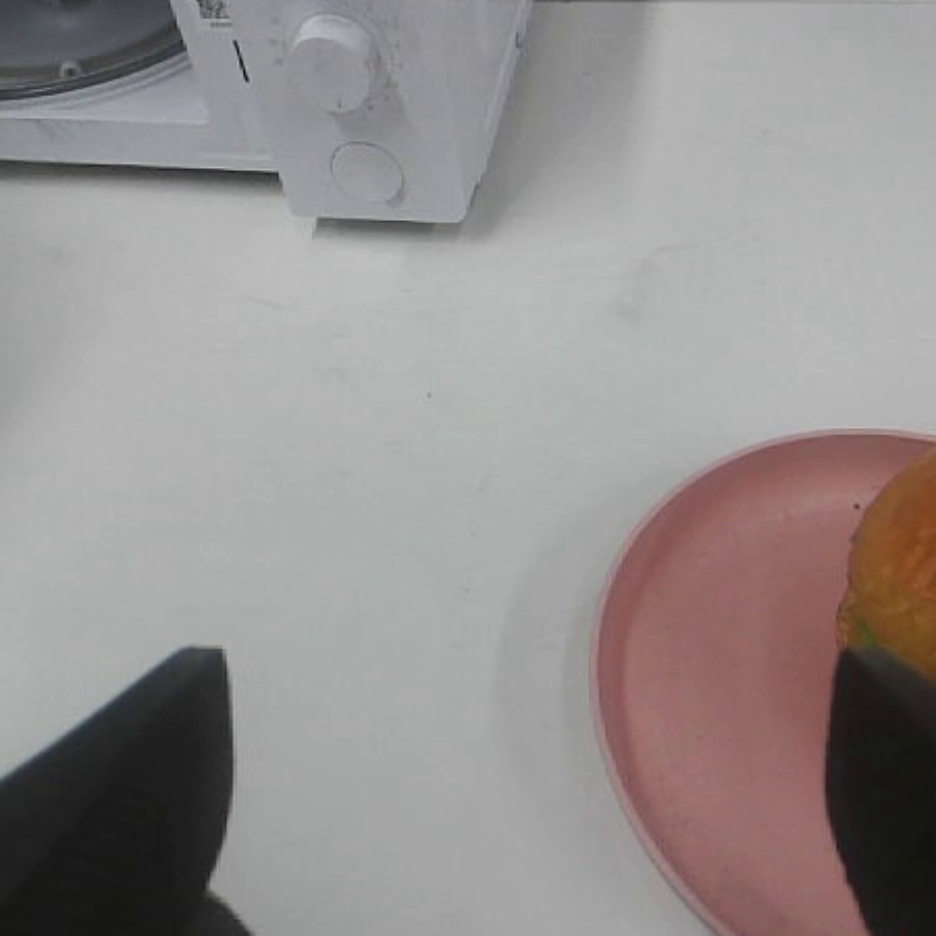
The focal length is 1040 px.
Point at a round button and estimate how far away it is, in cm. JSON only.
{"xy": [335, 63], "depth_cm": 44.3}
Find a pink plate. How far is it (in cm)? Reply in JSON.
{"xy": [714, 633], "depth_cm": 38.3}
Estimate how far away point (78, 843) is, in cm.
8.0
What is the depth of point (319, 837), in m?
0.352
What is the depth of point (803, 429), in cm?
44.7
